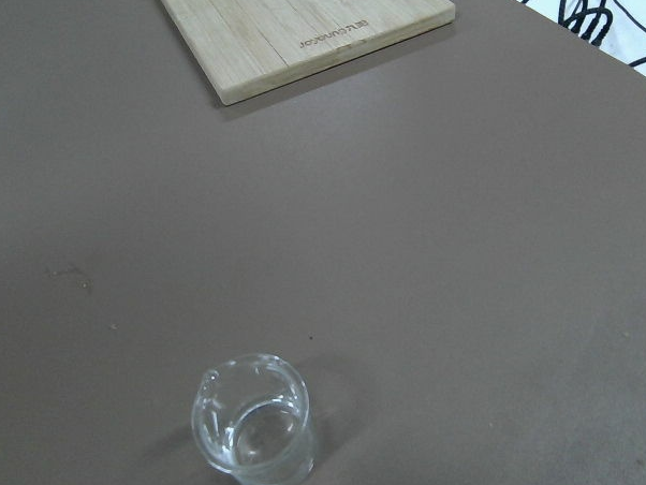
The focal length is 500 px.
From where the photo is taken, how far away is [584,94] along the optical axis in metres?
0.399

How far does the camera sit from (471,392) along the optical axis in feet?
0.873

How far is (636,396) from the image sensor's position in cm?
25.7

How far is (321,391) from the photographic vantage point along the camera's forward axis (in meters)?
0.274

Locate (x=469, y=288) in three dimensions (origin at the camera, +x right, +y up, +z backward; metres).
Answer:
(0.089, -0.028, -0.304)

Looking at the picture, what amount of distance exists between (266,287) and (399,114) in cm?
18.8

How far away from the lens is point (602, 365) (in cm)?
26.8

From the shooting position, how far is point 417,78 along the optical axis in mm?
432

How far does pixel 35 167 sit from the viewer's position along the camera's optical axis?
407 millimetres

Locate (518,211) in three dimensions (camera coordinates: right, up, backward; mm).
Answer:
(132, 21, -335)

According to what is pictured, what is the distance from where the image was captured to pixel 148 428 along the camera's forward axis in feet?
0.884

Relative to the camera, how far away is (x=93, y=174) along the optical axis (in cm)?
39.6

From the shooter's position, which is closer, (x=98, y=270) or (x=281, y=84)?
(x=98, y=270)

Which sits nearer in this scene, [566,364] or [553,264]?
[566,364]

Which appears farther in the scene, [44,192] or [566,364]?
[44,192]

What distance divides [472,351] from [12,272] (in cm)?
31.0

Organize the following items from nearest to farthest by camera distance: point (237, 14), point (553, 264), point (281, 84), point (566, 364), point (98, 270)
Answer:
point (566, 364), point (553, 264), point (98, 270), point (281, 84), point (237, 14)

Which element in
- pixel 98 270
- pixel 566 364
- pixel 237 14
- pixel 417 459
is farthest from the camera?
pixel 237 14

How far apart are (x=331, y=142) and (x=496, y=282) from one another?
0.556 ft

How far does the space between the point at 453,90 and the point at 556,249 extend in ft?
0.563

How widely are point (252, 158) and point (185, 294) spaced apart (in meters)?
0.127

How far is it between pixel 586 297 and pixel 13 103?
509 mm

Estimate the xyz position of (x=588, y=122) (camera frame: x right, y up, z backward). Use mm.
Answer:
(203, 91, -379)
